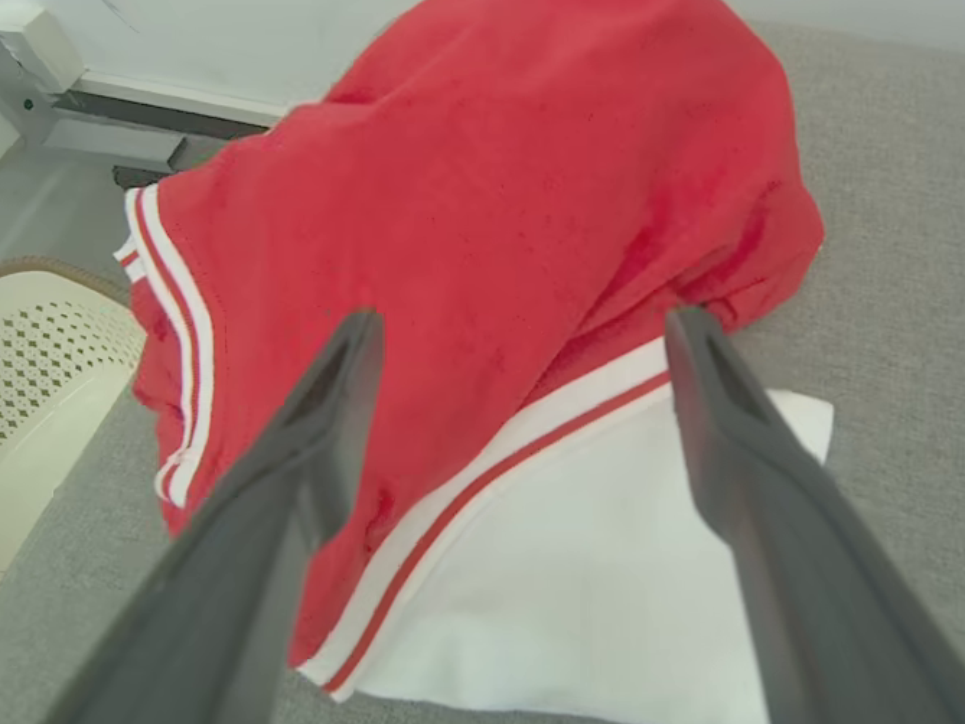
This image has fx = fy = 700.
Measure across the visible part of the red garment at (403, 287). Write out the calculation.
Actual size ~ 23.7 cm
Opposite edges: (162, 469), (747, 28)
Apparent size = sqrt((747 - 162)**2 + (469 - 28)**2) = 733 px
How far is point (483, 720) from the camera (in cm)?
19.7
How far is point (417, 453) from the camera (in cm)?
18.7
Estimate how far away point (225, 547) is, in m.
0.07
